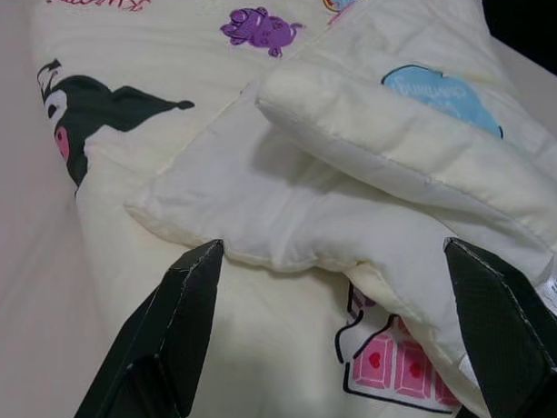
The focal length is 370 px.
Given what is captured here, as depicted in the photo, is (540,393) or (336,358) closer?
(540,393)

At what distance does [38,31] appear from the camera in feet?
1.576

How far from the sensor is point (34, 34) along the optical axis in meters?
0.483

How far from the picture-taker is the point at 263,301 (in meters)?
0.251

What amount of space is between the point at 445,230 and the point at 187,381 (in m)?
0.180

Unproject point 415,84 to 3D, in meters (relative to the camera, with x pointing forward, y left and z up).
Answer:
(0.251, -0.094, 0.086)

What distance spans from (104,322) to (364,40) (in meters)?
0.301

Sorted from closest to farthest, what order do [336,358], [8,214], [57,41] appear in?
[336,358] → [8,214] → [57,41]

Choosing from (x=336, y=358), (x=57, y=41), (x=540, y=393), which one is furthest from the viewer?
(x=57, y=41)

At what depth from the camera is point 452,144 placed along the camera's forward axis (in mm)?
197

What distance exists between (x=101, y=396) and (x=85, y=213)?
28.8 centimetres

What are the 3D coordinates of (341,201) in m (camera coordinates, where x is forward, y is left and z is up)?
(0.225, -0.038, 0.005)

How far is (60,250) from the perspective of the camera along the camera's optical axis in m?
0.333

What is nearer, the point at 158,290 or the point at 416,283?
the point at 158,290

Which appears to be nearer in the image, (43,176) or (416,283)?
(416,283)

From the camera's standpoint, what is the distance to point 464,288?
0.098 meters

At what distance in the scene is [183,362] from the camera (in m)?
0.079

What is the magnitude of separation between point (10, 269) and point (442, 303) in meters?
0.342

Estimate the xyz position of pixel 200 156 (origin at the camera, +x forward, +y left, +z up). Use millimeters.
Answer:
(286, 60, 40)

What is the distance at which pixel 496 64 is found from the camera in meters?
0.357

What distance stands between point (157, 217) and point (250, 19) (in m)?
0.344

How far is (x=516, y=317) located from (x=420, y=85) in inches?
8.31

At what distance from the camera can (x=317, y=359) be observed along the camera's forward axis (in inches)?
9.01
